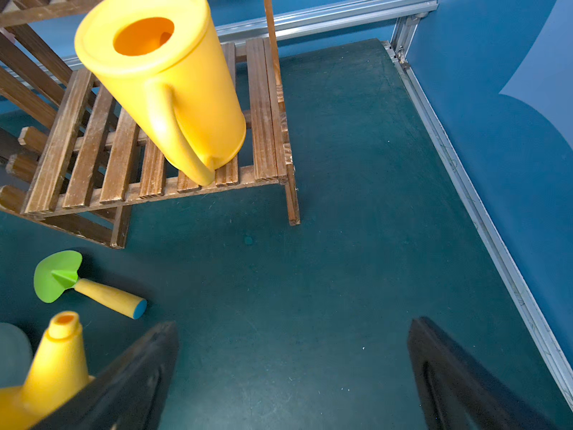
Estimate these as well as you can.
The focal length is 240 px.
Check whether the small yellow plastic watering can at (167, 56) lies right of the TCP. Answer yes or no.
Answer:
no
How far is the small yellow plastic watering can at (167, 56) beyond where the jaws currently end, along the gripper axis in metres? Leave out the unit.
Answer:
0.111
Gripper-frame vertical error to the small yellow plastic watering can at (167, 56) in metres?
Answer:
up 0.098
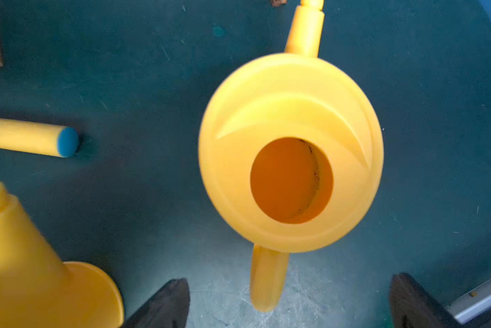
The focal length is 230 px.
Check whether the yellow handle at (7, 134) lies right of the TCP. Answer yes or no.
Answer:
no
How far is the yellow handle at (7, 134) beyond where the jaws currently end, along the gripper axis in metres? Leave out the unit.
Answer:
0.119
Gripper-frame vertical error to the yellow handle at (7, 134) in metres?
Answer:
up 0.023
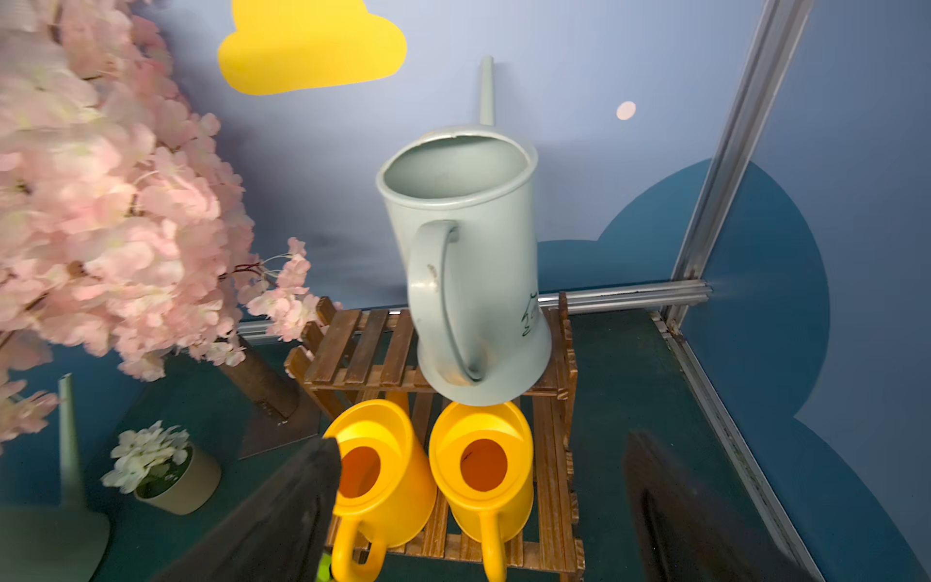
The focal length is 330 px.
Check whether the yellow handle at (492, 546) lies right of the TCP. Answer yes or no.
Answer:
yes
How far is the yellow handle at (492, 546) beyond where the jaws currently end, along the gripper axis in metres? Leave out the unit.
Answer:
0.078
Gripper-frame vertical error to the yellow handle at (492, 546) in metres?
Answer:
down 0.202
